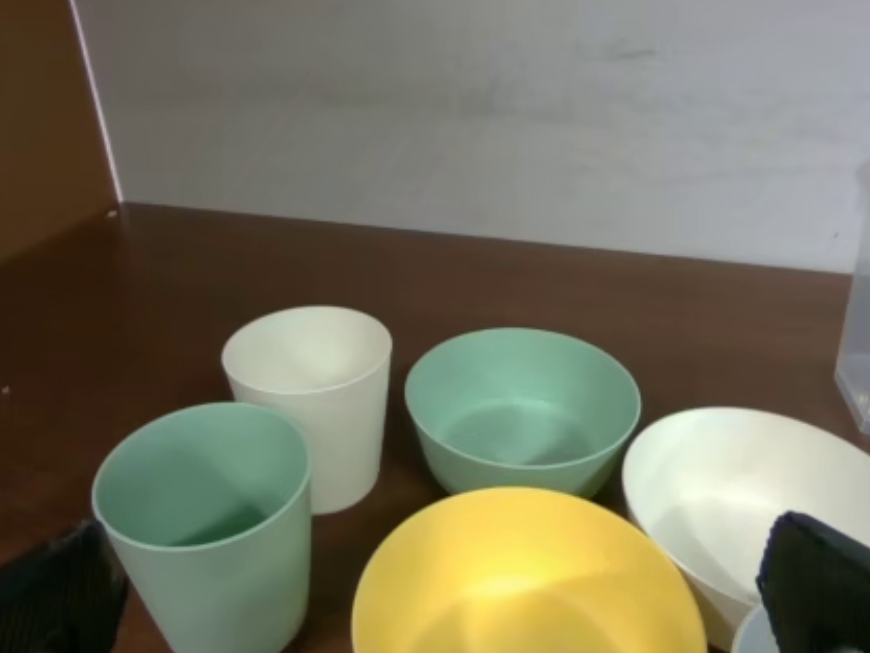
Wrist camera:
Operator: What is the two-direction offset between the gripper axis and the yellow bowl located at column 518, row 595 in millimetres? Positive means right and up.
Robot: (30, -161)
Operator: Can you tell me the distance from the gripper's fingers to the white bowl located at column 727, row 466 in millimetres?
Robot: 286
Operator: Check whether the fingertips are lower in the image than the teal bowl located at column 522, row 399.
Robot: yes
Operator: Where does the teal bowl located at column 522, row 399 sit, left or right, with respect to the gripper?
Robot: right
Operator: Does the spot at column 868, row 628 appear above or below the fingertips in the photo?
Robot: below
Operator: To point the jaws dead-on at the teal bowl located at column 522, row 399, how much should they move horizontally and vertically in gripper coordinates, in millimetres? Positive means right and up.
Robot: (44, -153)
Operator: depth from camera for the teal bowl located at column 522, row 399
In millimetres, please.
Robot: 409
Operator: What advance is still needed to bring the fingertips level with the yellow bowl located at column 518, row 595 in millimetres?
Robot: 135
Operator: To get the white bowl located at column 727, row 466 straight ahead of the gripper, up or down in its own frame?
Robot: down
